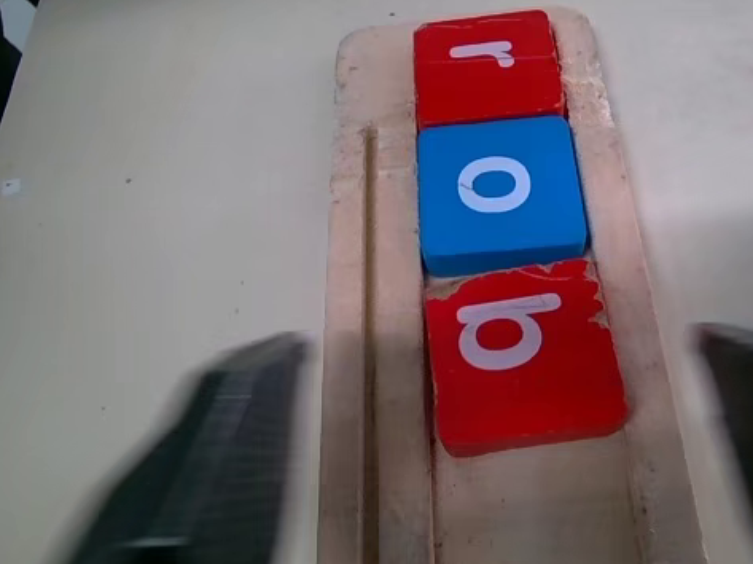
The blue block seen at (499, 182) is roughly 3.2 centimeters across.
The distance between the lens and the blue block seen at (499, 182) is 12.6 centimeters.
